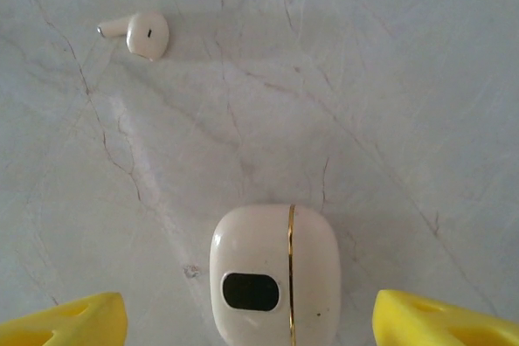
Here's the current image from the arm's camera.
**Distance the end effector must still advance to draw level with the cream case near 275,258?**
Approximately 2 centimetres.

